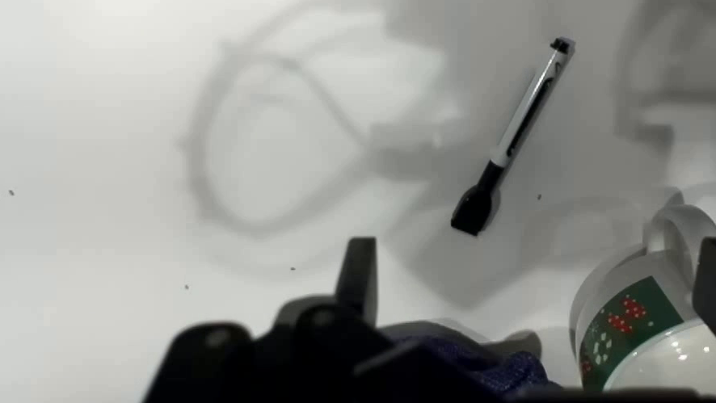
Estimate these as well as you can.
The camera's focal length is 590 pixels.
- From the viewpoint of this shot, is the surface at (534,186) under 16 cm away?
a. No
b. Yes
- a
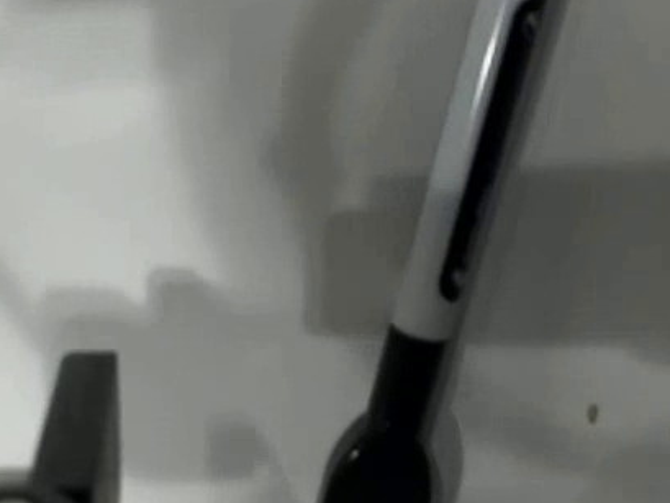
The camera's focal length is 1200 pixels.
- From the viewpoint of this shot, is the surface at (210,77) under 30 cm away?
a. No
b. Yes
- b
